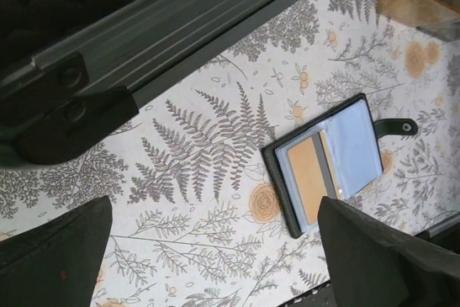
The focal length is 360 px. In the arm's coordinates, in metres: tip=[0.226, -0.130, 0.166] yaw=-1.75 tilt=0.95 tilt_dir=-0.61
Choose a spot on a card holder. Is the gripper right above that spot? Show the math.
Card holder: at (323, 161)
Going straight down, the gripper lands at: (117, 177)
Error right in the image: about 0.212 m
Error up in the image: about 0.010 m
Image right, in the arm's axes = (cos(yaw), sin(yaw)) = (cos(-1.75), sin(-1.75)) = (-0.178, -0.984)
Image up, in the arm's axes = (-sin(yaw), cos(yaw)) = (0.984, -0.178)
Move = error right * image right + error up * image up = 0.212 * (-0.178, -0.984) + 0.010 * (0.984, -0.178) = (-0.028, -0.210) m
New position = tip + move = (0.226, -0.130) + (-0.028, -0.210) = (0.198, -0.340) m
Length of the move = sqrt((-0.028)^2 + (-0.210)^2) = 0.212 m
Lined up (within 0.02 m)? 0.212 >= 0.02, so no
